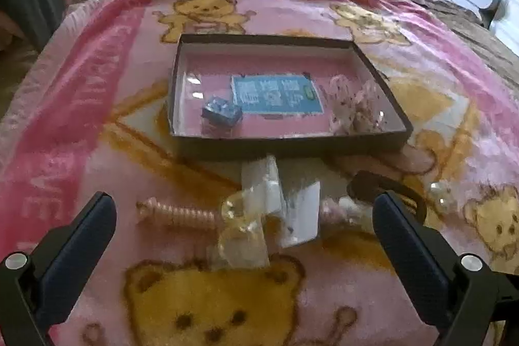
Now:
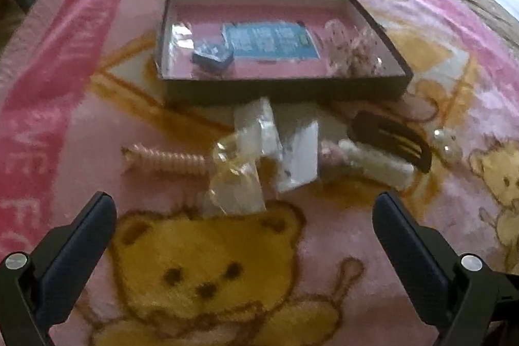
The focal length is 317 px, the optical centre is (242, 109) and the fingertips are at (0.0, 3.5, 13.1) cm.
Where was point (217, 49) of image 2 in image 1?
[227, 105]
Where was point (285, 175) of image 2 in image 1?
[288, 232]
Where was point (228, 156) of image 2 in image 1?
[235, 214]
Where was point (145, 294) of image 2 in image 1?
[158, 337]
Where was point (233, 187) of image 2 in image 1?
[240, 243]
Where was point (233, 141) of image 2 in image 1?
[241, 199]
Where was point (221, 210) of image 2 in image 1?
[228, 263]
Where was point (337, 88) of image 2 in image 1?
[339, 144]
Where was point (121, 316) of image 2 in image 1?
out of view
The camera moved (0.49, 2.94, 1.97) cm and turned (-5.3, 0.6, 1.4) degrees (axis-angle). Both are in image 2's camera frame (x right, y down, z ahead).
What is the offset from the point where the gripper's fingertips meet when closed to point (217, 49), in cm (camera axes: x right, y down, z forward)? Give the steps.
In image 1: (227, 105)
Lens distortion: small
Corrected for the turn = (227, 105) rotated by (5.3, -0.6, -1.4) degrees = (223, 76)
Shift in y = 76 - 49 = 27 px
Pixels from centre = 76 - 109 = -33 px
Depth = (focal length × move down - pixels from centre × move ahead) / shift = (317 × 2.94 - (-33) × 1.97) / 27 = (931.98 - (-65.01)) / 27 = 996.99 / 27 = 36.9 cm
Right of the camera = (x - centre x) × depth / focal length = (217 - 242) × 36.9 / 317 = -2.9 cm
Down from the camera = (y - centre y) × depth / focal length = (49 - 109) × 36.9 / 317 = -7.0 cm
Offset = (right, down, depth) - fingertips = (-2.9, -7.0, 36.9) - (0.0, 3.5, 13.1) = (-2.9, -10.5, 23.8) cm
Between the fingers? no
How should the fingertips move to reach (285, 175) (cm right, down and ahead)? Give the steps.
In image 1: (288, 232)
Lens distortion: too large to triangulate
Depth ≈ 25.8 cm
Right of the camera ≈ 3.6 cm
Down from the camera ≈ 5.5 cm
Offset = (right, down, depth) - fingertips = (3.6, 5.5, 25.8) - (0.0, 3.5, 13.1) = (3.6, 2.0, 12.7) cm
Between the fingers? no
